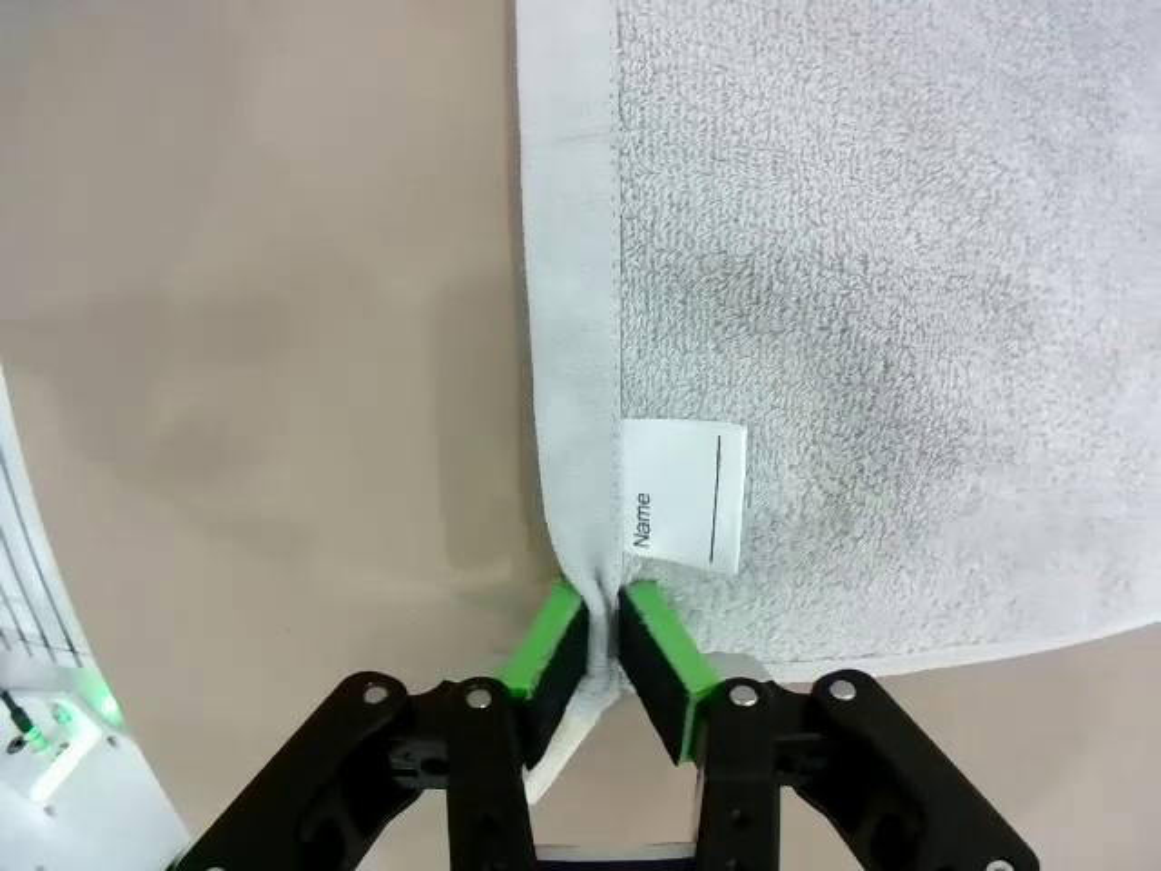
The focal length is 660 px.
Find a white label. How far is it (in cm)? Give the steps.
Location: (682, 467)
Endpoints: (623, 496), (742, 496)
Size in the image = 742 − 623 = 119 px
True size ≈ 2.6 cm
Distance = focal length × true size / size in the image = 660 × 2.6 / 119 = 14.4 cm
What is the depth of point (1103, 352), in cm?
12.7
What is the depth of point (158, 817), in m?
0.342
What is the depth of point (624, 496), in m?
0.140
